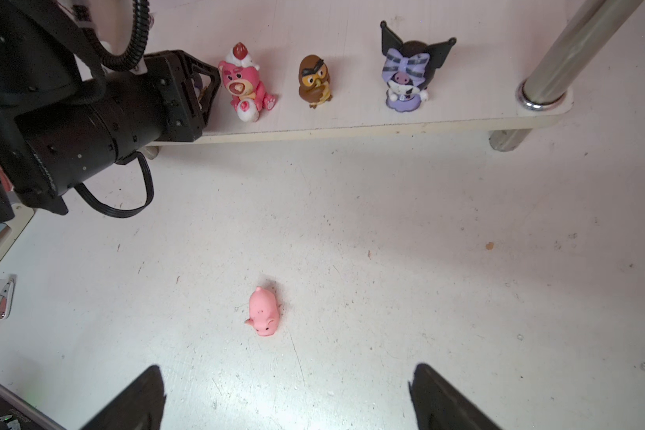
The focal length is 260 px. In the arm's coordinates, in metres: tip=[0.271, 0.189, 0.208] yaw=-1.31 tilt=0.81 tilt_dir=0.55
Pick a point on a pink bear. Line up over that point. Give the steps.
Pink bear: at (240, 71)
Where the gripper would land: (341, 339)
Offset right in the picture ≈ -0.071 m
Offset up in the picture ≈ 0.228 m
Picture right, in the arm's axes = (cos(yaw), sin(yaw)) = (cos(-1.31), sin(-1.31)) = (0.258, -0.966)
Picture up, in the arm's axes = (-sin(yaw), cos(yaw)) = (0.966, 0.258)
Move = offset right × picture right + offset up × picture up = -0.071 × (0.258, -0.966) + 0.228 × (0.966, 0.258) = (0.202, 0.127) m
Goal = tip + move = (0.271, 0.189) + (0.202, 0.127) = (0.473, 0.316) m
Length of the move = √(0.202² + 0.127²) = 0.239 m
Lined up before the move (within 0.02 m)? 0.239 ≥ 0.02, so no
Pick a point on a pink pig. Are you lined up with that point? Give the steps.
Pink pig: at (263, 305)
Where the gripper would land: (341, 339)
Offset right in the picture ≈ -0.080 m
Offset up in the picture ≈ 0.031 m
Picture right, in the arm's axes = (cos(yaw), sin(yaw)) = (cos(-1.31), sin(-1.31)) = (0.258, -0.966)
Picture up, in the arm's axes = (-sin(yaw), cos(yaw)) = (0.966, 0.258)
Move = offset right × picture right + offset up × picture up = -0.080 × (0.258, -0.966) + 0.031 × (0.966, 0.258) = (0.009, 0.085) m
Goal = tip + move = (0.271, 0.189) + (0.009, 0.085) = (0.280, 0.274) m
Length of the move = √(0.009² + 0.085²) = 0.085 m
Lined up (within 0.02 m)? 0.085 ≥ 0.02, so no
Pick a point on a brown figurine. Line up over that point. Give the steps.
Brown figurine: at (315, 93)
Where the gripper would land: (341, 339)
Offset right in the picture ≈ -0.003 m
Offset up in the picture ≈ 0.210 m
Picture right, in the arm's axes = (cos(yaw), sin(yaw)) = (cos(-1.31), sin(-1.31)) = (0.258, -0.966)
Picture up, in the arm's axes = (-sin(yaw), cos(yaw)) = (0.966, 0.258)
Move = offset right × picture right + offset up × picture up = -0.003 × (0.258, -0.966) + 0.210 × (0.966, 0.258) = (0.202, 0.057) m
Goal = tip + move = (0.271, 0.189) + (0.202, 0.057) = (0.473, 0.246) m
Length of the move = √(0.202² + 0.057²) = 0.210 m
Lined up before the move (within 0.02 m)? 0.210 ≥ 0.02, so no
